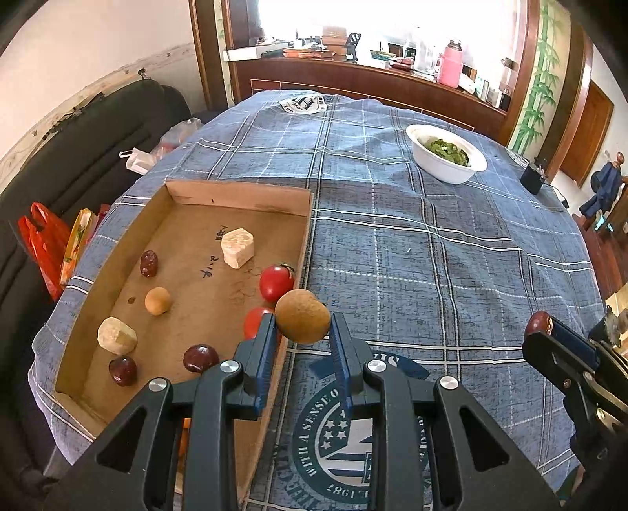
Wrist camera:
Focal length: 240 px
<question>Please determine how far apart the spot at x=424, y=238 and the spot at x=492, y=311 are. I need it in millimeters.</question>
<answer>About 121 mm.</answer>
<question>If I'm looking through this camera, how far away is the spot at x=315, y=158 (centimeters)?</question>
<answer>Estimated at 35.6 cm.</answer>
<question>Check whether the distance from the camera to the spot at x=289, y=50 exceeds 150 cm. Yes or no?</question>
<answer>no</answer>
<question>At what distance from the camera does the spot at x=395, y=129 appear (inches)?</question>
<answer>I'd estimate 17.3 in.</answer>
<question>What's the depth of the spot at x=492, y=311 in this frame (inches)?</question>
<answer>Around 8.0 in.</answer>
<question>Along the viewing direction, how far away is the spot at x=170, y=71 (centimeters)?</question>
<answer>Approximately 94.7 cm.</answer>
